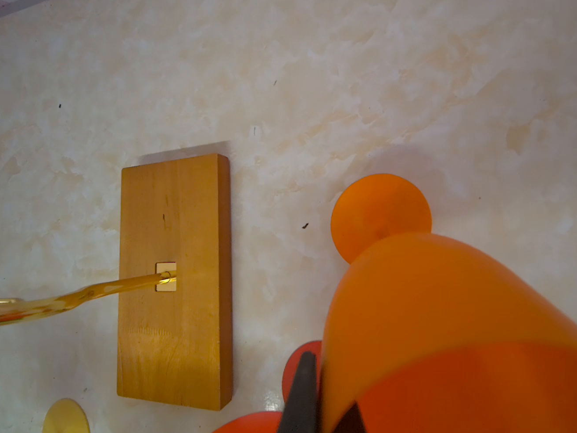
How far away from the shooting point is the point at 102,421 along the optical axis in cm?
34.9

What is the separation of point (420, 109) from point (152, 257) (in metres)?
0.279

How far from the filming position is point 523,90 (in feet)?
0.655

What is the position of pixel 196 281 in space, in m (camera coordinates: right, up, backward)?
(-0.082, -0.055, -0.283)

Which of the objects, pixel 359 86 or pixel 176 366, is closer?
pixel 359 86

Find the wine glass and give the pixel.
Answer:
(469,324)

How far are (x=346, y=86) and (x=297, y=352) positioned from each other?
0.223m

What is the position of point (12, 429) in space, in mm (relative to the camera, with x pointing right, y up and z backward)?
(-334, -241, -408)

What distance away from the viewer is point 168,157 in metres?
0.333

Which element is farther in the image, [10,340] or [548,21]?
[10,340]

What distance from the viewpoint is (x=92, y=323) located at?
0.364 metres

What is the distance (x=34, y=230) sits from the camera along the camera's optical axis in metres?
0.415

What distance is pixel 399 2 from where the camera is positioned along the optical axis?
24.0 centimetres

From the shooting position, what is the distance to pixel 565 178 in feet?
0.616

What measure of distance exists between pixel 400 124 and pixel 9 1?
600mm

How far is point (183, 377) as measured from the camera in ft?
0.928

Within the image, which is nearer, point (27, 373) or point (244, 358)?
point (244, 358)

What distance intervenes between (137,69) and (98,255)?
0.208 m
